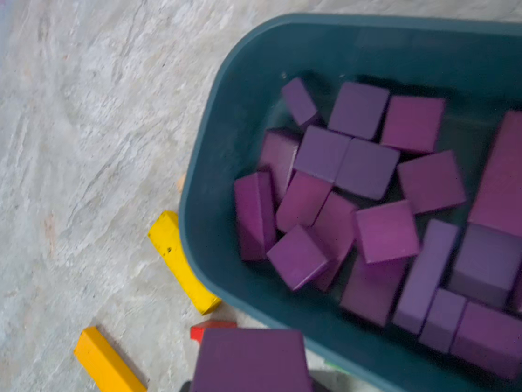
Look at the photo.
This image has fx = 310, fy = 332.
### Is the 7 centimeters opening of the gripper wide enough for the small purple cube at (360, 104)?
yes

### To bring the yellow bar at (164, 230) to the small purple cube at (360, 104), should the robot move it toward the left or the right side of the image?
right

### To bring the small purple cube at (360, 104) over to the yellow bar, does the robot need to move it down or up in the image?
down

